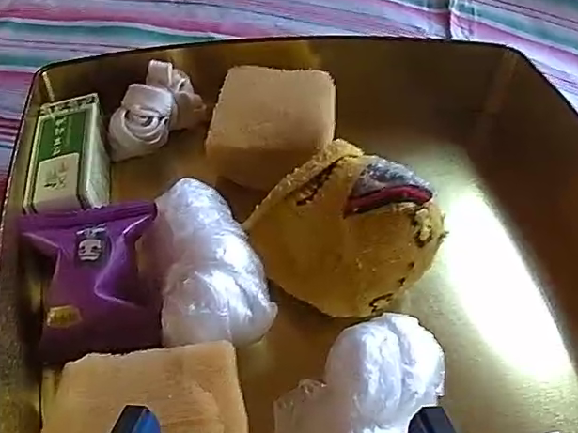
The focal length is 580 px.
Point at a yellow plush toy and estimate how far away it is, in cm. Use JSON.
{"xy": [350, 229], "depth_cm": 21.2}
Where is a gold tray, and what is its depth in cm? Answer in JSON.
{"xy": [569, 318], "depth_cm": 25.6}
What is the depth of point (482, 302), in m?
0.26
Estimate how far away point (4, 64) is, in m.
0.34
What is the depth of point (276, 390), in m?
0.22
